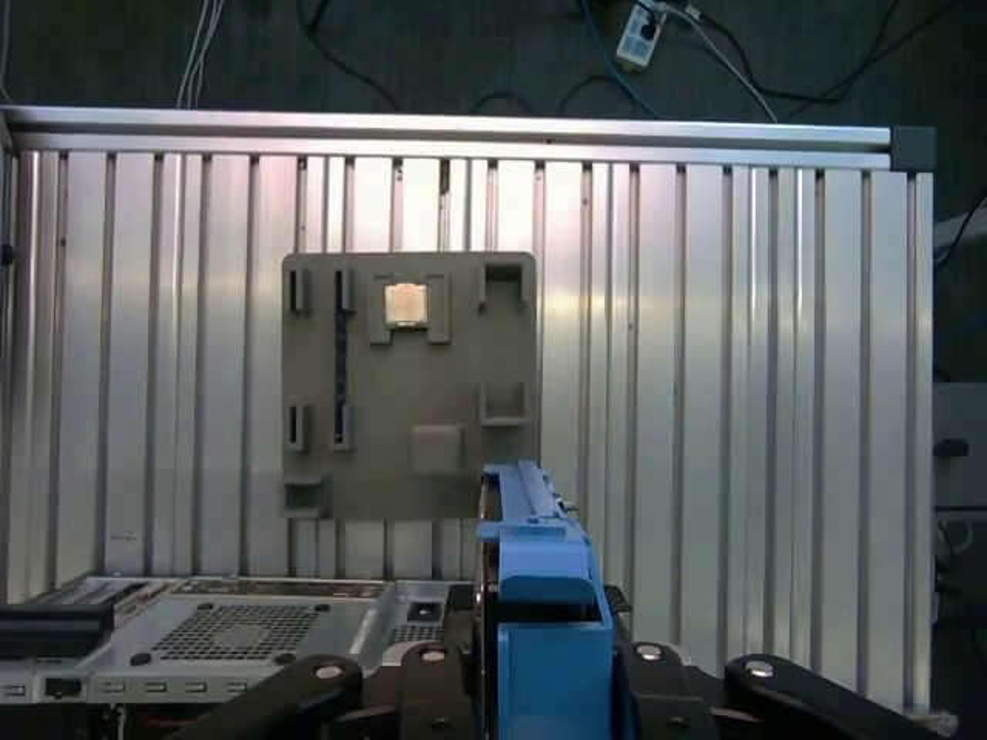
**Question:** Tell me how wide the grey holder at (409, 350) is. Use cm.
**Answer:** Roughly 20.6 centimetres

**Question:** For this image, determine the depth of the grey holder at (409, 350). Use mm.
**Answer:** Roughly 499 millimetres

